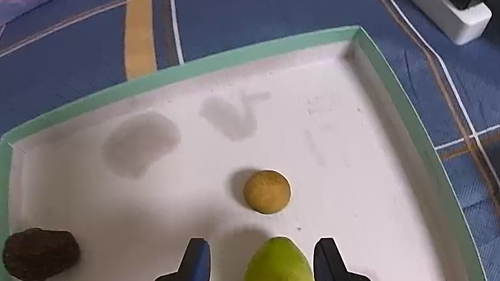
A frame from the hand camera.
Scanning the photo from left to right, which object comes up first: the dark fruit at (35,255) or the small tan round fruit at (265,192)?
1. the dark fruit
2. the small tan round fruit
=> 1
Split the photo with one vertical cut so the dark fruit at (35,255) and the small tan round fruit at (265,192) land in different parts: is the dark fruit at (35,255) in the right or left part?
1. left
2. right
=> 1
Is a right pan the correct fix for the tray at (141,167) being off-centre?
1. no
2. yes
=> 1
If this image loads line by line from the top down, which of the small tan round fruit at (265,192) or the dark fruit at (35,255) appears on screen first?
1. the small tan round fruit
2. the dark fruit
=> 1
